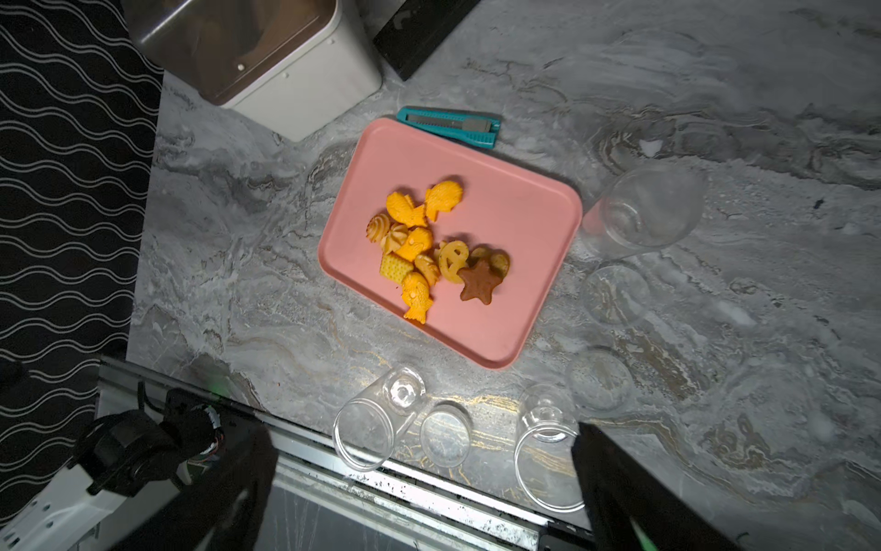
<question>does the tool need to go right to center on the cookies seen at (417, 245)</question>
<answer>nope</answer>
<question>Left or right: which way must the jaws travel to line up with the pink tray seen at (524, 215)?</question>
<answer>I'm going with right.</answer>
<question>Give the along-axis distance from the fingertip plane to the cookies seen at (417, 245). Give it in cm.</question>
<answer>30.0 cm from the fingertips.</answer>
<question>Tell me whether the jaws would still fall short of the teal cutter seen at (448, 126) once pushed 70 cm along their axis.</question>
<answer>nope</answer>
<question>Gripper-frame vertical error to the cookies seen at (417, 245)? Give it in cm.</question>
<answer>You'd move 6.1 cm down.</answer>
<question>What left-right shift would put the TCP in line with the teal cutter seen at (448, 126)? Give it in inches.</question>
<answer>That's 0.9 in to the right.</answer>
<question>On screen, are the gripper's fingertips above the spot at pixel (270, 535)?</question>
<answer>Yep.</answer>
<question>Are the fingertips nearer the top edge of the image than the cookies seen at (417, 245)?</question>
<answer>Nope.</answer>
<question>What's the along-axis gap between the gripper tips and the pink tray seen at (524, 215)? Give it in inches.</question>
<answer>It's 11.8 in.</answer>
